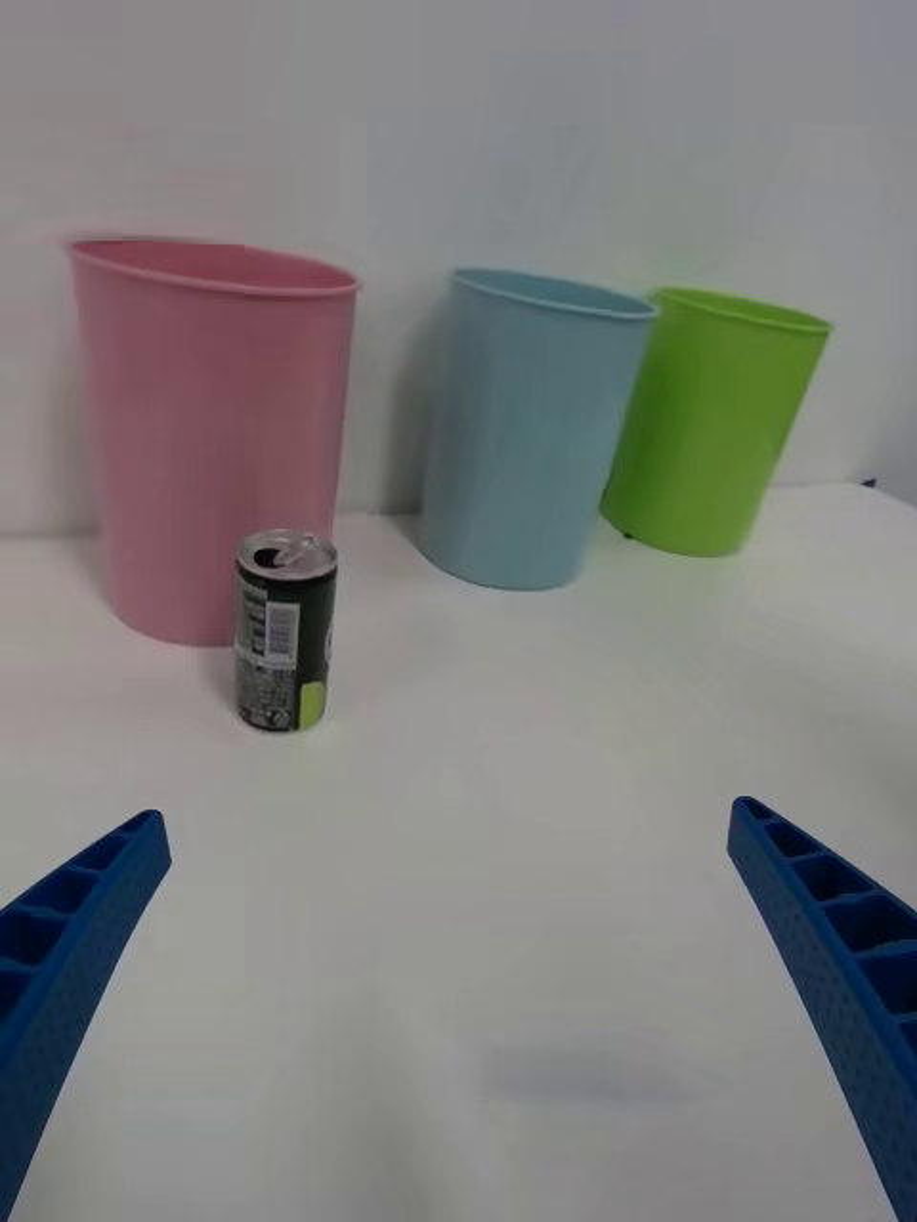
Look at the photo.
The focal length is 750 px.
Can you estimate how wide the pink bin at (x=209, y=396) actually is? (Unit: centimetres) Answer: Approximately 14.2cm.
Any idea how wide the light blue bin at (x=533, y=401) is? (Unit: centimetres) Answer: It's about 14.1cm across.
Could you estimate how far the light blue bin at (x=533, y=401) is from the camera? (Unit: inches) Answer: The light blue bin at (x=533, y=401) sits about 21.0in away.
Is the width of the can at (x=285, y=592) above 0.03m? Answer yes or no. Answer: yes
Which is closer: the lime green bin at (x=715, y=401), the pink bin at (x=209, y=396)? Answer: That would be the pink bin.
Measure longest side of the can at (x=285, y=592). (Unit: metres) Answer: About 0.110m.
